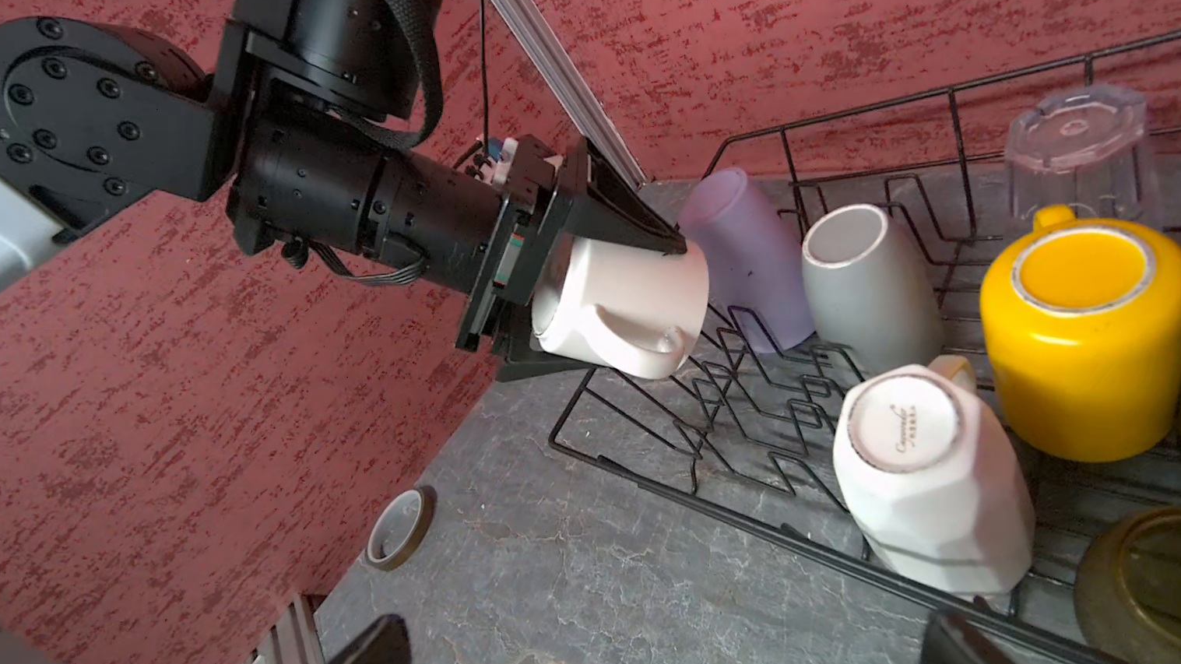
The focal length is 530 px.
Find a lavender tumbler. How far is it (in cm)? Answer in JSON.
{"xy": [731, 219], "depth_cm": 37.5}
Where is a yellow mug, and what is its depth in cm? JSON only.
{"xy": [1089, 288], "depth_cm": 23.3}
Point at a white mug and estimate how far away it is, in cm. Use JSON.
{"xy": [616, 301], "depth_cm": 27.5}
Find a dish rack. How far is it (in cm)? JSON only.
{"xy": [725, 447], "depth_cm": 45.1}
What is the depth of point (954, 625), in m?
0.09
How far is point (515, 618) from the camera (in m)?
0.47
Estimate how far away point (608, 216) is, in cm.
25.7
